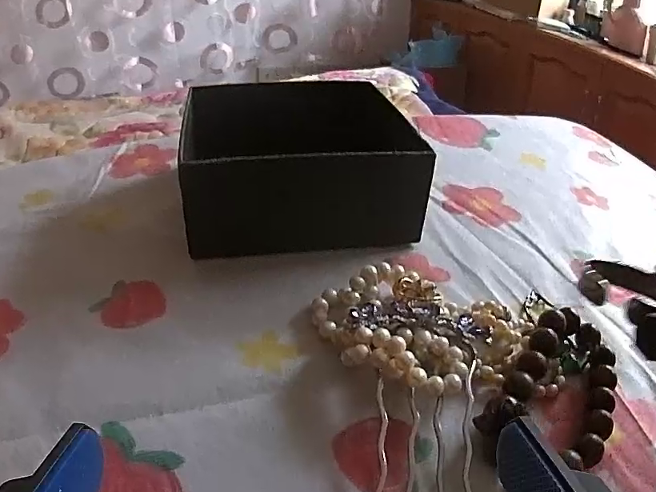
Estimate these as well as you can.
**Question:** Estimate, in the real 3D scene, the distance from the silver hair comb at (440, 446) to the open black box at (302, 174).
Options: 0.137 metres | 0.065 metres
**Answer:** 0.137 metres

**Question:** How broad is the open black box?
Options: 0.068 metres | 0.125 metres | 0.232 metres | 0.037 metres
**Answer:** 0.125 metres

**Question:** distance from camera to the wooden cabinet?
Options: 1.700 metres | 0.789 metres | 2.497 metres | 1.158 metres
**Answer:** 1.158 metres

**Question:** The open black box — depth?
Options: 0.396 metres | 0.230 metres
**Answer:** 0.230 metres

